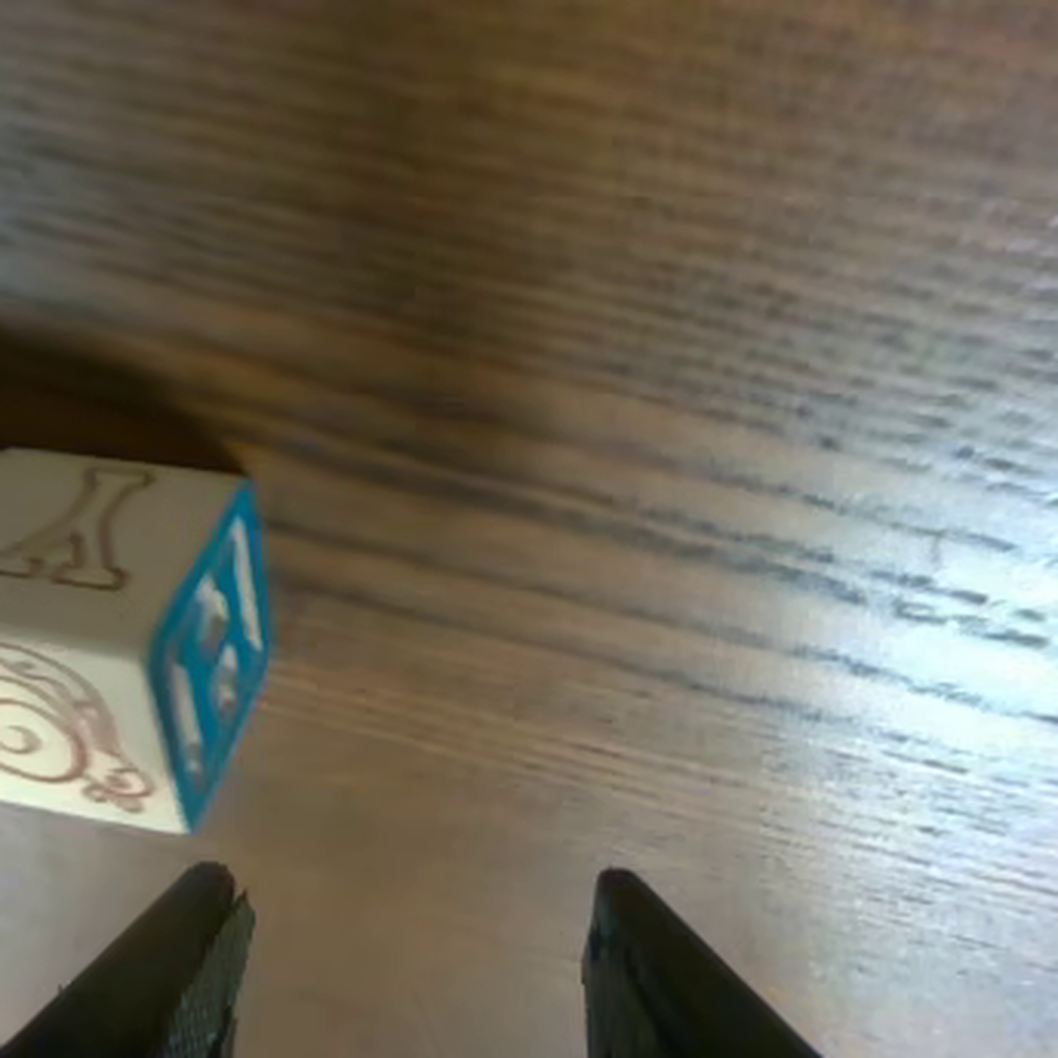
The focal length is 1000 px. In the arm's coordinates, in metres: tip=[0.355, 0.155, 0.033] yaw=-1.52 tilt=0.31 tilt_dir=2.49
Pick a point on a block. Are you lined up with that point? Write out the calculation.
Block: pixel (69, 619)
Spot straight below the gripper: (471, 640)
Offset right in the picture ≈ -0.036 m
Offset up in the picture ≈ 0.020 m
Picture right, in the arm's axes = (cos(yaw), sin(yaw)) = (cos(-1.52), sin(-1.52)) = (0.051, -0.999)
Picture up, in the arm's axes = (-sin(yaw), cos(yaw)) = (0.999, 0.051)
Move = offset right × picture right + offset up × picture up = -0.036 × (0.051, -0.999) + 0.020 × (0.999, 0.051) = (0.018, 0.037) m
Goal = tip + move = (0.355, 0.155) + (0.018, 0.037) = (0.373, 0.192) m
Distance to move = √(0.018² + 0.037²) = 0.041 m
Lined up (within 0.02 m)? 0.041 ≥ 0.02, so no
